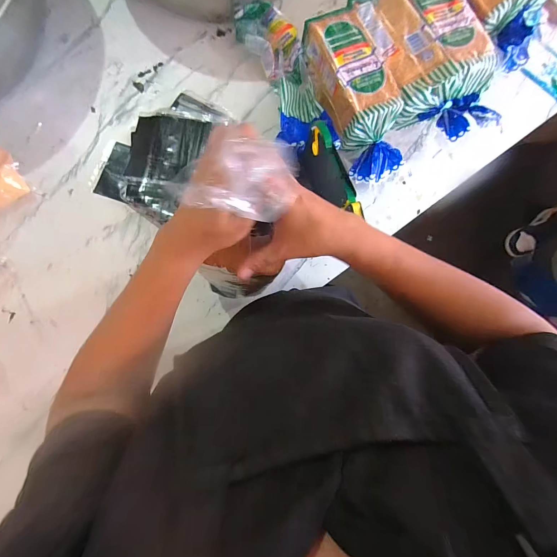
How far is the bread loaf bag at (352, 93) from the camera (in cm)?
60.2
